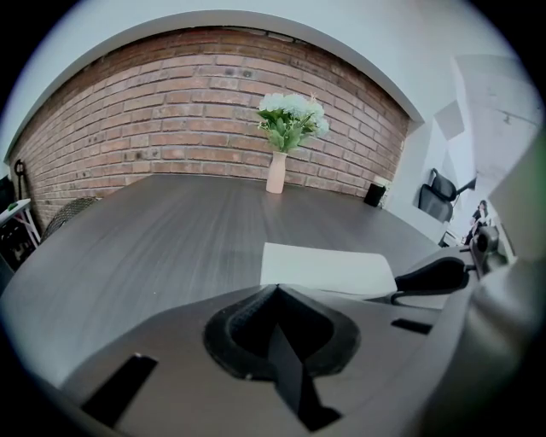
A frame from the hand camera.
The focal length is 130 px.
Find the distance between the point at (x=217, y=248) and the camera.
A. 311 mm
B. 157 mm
B.
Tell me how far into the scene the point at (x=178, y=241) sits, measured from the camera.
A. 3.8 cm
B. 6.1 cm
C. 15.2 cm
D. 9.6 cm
C.
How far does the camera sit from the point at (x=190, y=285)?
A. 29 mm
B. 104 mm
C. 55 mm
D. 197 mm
B.
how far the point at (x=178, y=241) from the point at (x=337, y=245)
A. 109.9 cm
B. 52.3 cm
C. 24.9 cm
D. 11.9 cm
C.
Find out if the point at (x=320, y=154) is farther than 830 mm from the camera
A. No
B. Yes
A.
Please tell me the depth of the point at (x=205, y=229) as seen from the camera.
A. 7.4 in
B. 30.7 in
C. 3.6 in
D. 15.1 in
A.
